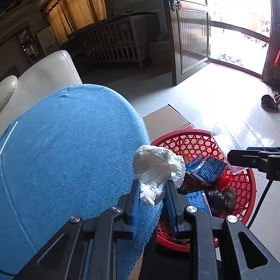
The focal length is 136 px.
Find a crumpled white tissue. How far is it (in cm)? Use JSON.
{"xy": [159, 165], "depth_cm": 12.3}
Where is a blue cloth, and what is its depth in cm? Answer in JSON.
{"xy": [63, 156], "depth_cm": 23.7}
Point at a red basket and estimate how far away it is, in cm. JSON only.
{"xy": [241, 187], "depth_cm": 22.9}
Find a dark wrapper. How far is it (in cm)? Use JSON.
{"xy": [222, 198], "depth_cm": 23.5}
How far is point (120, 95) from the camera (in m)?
0.319
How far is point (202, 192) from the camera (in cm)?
24.5
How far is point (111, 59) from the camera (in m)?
1.698
